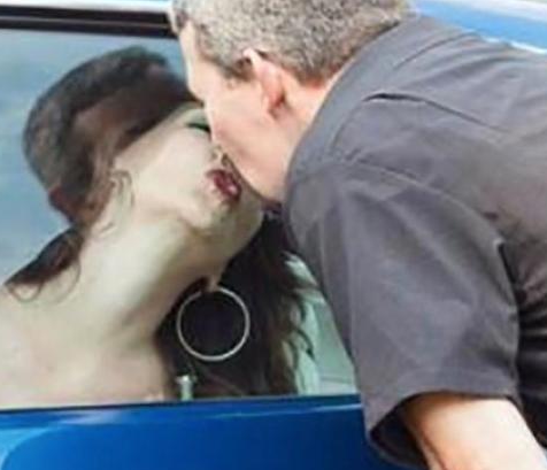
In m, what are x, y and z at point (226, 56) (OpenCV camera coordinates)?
(-0.05, -0.19, 3.70)

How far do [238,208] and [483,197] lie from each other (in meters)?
0.95

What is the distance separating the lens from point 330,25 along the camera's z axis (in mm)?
3661

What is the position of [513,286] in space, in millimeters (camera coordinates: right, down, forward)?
(236, 51, 3425)

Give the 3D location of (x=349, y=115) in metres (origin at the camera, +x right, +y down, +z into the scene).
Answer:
(0.08, -0.12, 3.49)

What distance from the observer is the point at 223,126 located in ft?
12.5

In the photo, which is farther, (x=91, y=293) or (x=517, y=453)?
(x=91, y=293)

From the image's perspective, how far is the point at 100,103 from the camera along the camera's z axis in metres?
4.30

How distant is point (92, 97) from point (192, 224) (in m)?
0.21

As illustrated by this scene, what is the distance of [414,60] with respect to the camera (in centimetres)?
358

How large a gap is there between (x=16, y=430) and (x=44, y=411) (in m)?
0.07

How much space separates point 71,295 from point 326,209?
880 millimetres

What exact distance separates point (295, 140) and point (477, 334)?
0.50 m

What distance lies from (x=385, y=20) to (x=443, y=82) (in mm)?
188

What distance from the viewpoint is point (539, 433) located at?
3659 millimetres

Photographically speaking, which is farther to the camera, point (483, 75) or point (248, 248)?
point (248, 248)

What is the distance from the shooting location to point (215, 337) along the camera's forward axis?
4.32 meters

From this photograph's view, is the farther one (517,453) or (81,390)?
(81,390)

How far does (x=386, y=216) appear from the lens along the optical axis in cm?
336

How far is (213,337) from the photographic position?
4313 mm

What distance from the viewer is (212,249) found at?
4342 millimetres
